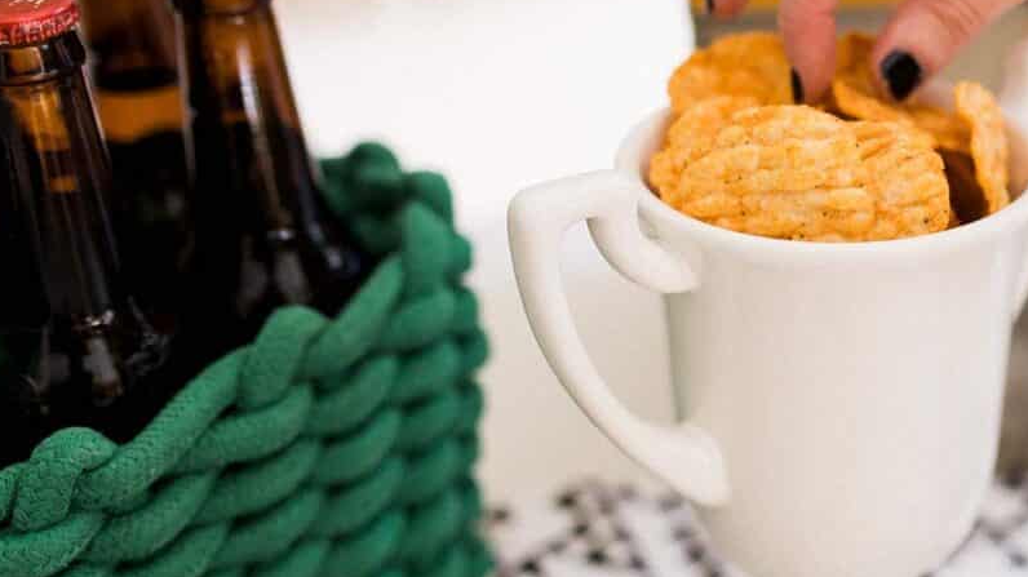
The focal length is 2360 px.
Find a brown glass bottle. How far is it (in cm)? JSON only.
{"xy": [132, 81], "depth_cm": 62.8}
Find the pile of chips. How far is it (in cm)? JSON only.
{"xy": [823, 149], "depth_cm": 53.6}
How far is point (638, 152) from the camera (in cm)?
58.3
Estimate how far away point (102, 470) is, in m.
0.535
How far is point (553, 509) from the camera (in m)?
0.749
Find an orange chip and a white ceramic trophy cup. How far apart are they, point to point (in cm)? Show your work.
Orange chip: at (815, 180), depth ≈ 53.5 cm
White ceramic trophy cup: at (825, 448), depth ≈ 55.3 cm
Gap across the image ≈ 6.2 cm
Depth gap = 55.3 - 53.5 = 1.8 cm
Straight-line distance = √(gap across the image² + depth gap²) = √(6.2² + 1.8²) = 6.5 cm
